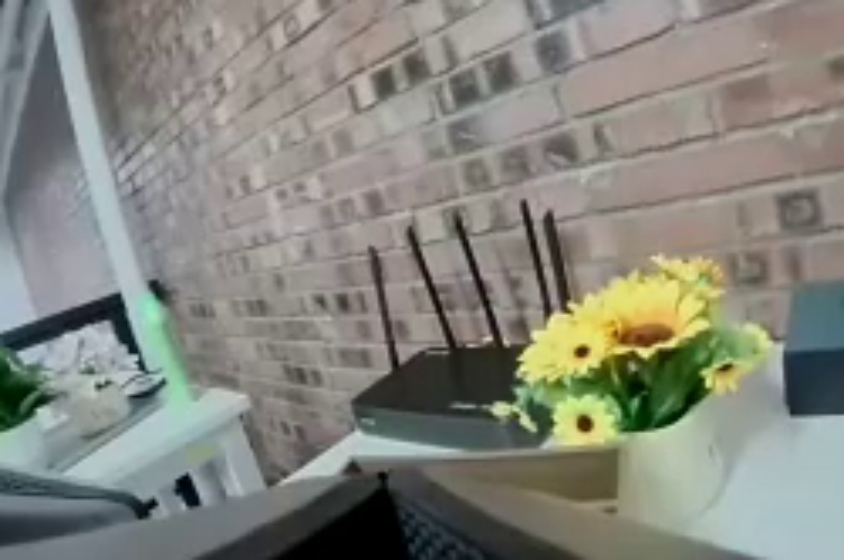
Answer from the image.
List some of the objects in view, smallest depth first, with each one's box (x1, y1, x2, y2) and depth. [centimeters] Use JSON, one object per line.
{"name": "yellow sunflower bouquet", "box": [493, 256, 773, 445], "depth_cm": 29.7}
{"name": "white flower pot", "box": [618, 398, 726, 533], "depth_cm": 31.3}

